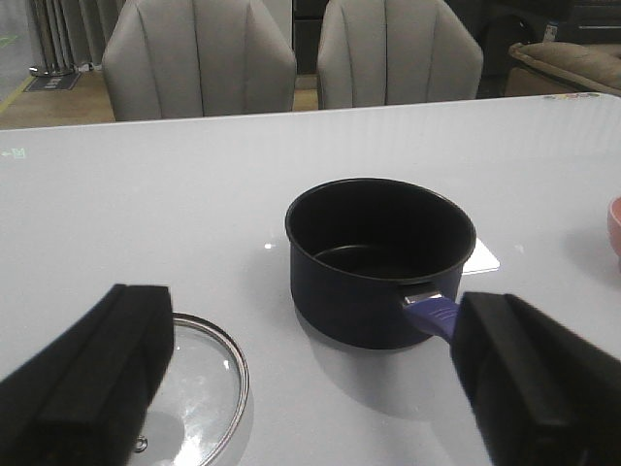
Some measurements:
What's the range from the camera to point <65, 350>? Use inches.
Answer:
About 3.2 inches.
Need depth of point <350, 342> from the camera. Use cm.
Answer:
Depth: 41.1 centimeters.
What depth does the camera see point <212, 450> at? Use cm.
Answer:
It's about 33.5 centimeters away.
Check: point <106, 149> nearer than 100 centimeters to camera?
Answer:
yes
